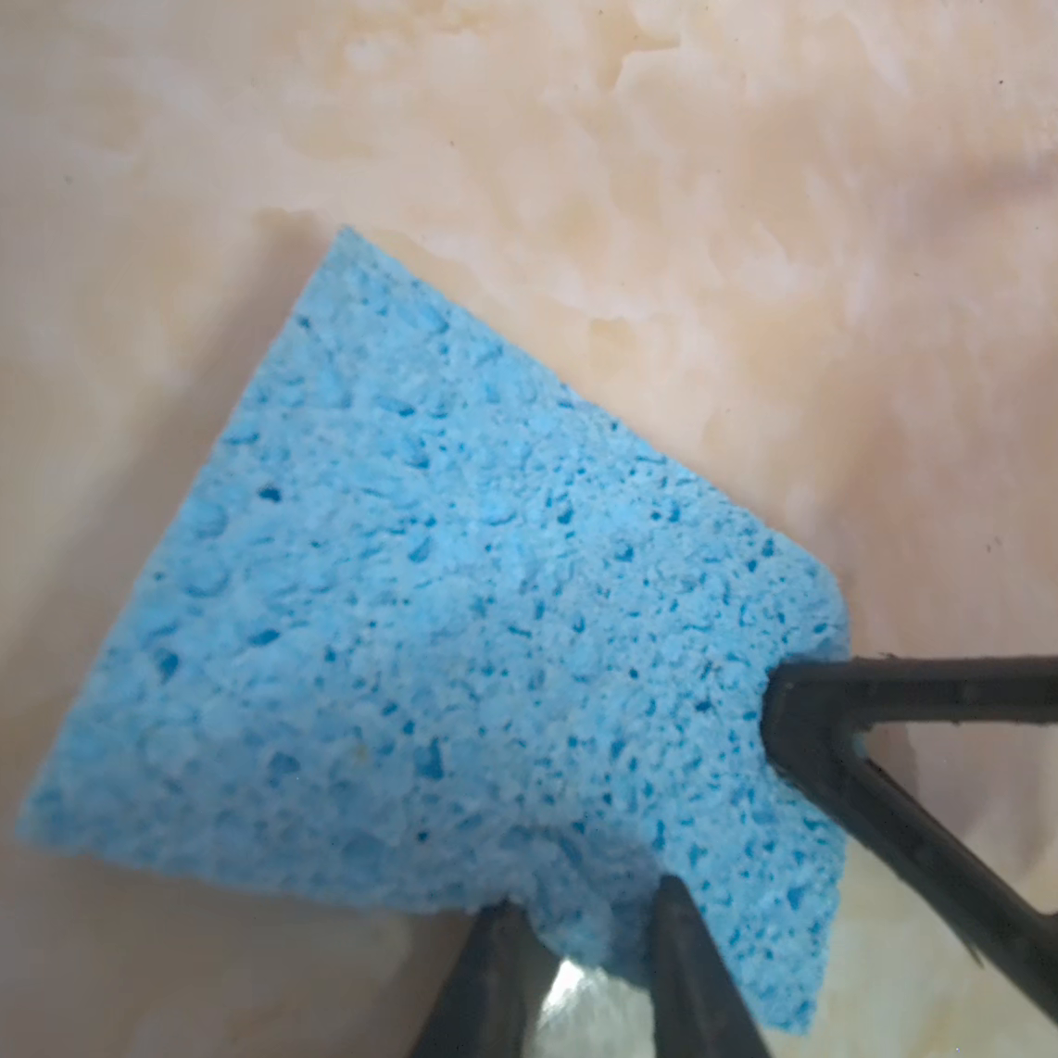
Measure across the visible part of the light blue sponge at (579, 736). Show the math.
True size ~ 12.3 cm
Edge pixels: (172, 525), (841, 872)
Size in pixels = sqrt((841 - 172)**2 + (872 - 525)**2) = 754 px
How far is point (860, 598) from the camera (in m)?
0.144
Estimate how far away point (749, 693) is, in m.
0.113
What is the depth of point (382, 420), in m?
0.090
